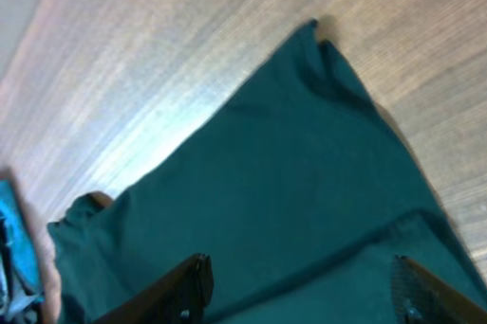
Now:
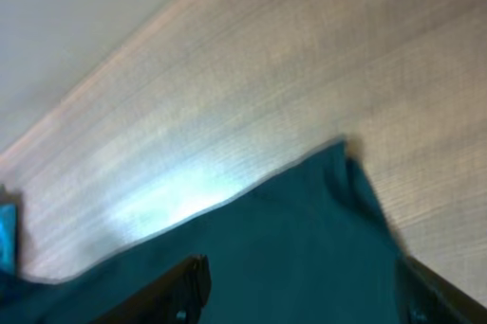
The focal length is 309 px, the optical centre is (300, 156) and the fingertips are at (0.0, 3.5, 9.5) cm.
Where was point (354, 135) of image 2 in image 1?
[324, 18]
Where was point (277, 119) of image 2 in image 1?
[236, 24]
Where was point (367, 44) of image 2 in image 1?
out of view
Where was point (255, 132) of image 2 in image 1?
[216, 44]
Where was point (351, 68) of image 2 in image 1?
out of view
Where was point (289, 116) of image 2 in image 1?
[248, 17]
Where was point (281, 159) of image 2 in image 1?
[249, 67]
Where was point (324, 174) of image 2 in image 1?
[296, 67]
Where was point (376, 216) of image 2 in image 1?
[363, 104]
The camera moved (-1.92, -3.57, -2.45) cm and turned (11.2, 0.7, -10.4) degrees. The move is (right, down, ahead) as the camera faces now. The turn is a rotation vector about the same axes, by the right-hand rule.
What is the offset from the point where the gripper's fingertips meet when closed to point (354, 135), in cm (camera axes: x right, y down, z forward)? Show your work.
Same point in image 1: (324, 18)
Lens distortion: small
Without the rotation = (324, 18) rotated by (-11.2, -0.7, 10.4) degrees = (337, 91)
Disparity in y = 91 - 135 = -44 px
Pixels from centre = 91 - 156 = -65 px
Depth = (focal length * move down - pixels from centre * move ahead) / disparity = (309 * (-3.57) - (-65) * (-2.45)) / (-44) = (-1103.13 - 159.25) / (-44) = -1262.38 / (-44) = 28.7 cm
Right of the camera = (x - centre x) * depth / focal length = (354 - 300) * 28.7 / 309 = 5.0 cm
Down from the camera = (y - centre y) * depth / focal length = (135 - 156) * 28.7 / 309 = -2.0 cm
Offset = (right, down, depth) - fingertips = (5.0, -2.0, 28.7) - (0.0, 3.5, 9.5) = (5.0, -5.5, 19.2) cm
Between the fingers? no
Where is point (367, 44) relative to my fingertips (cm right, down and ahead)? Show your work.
Same point in image 1: out of view, so can't triangulate
Depth ~ 28.8 cm
Right of the camera = (x - centre x) * depth / focal length = (367 - 300) * 28.8 / 309 = 6.2 cm
Down from the camera = (y - centre y) * depth / focal length = (44 - 156) * 28.8 / 309 = -10.4 cm
Offset = (right, down, depth) - fingertips = (6.2, -10.4, 28.8) - (0.0, 3.5, 9.5) = (6.2, -13.9, 19.3) cm
Between the fingers? no
